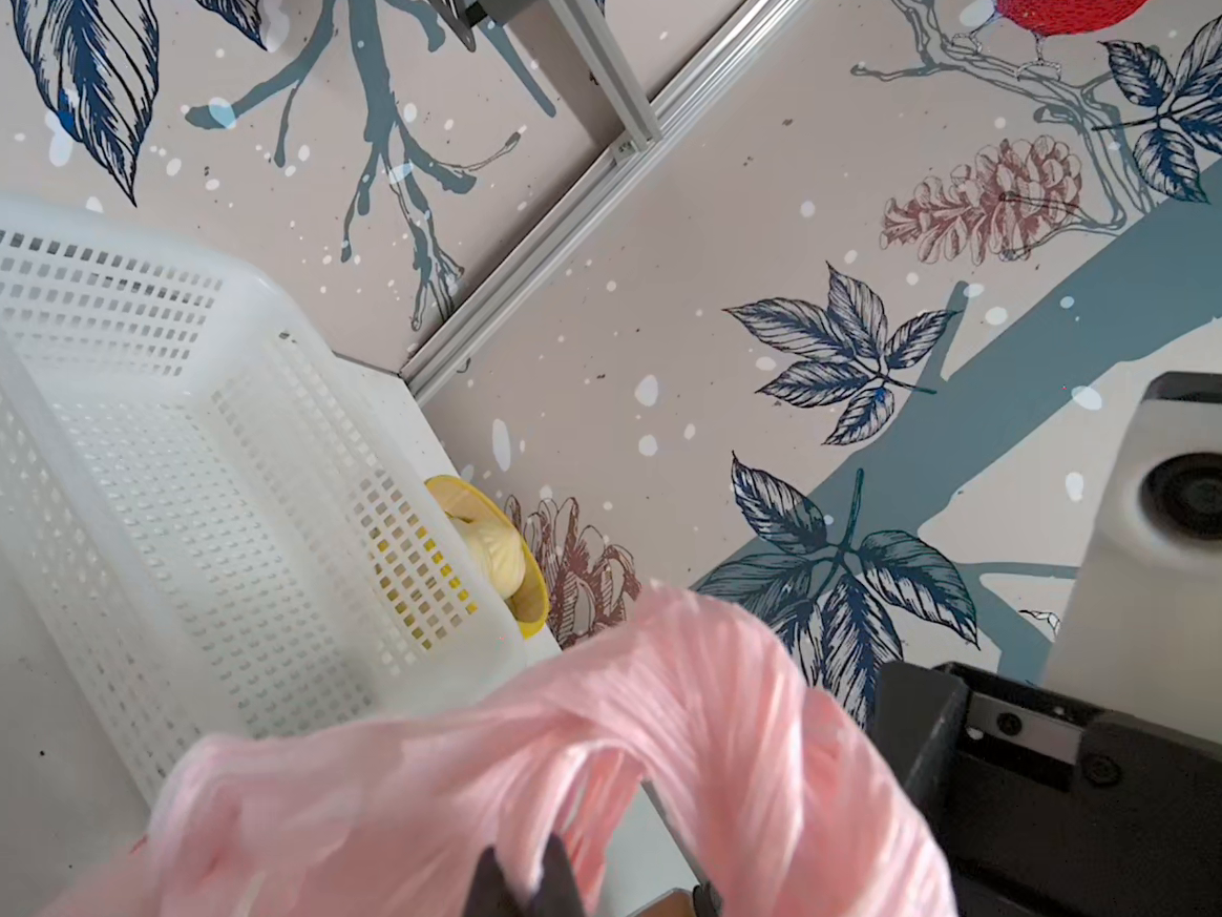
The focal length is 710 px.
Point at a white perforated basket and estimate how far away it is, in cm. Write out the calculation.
Pixel: (235, 554)
Edges: (7, 555), (335, 361)
Size in pixels = √((335 - 7)² + (555 - 361)²) = 381 px
Physical size ≈ 24.6 cm
Distance = focal length · physical size / size in pixels = 710 · 24.6 / 381 = 45.8 cm
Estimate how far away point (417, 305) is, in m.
0.927
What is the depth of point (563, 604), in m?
0.878
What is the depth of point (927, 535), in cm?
69.8
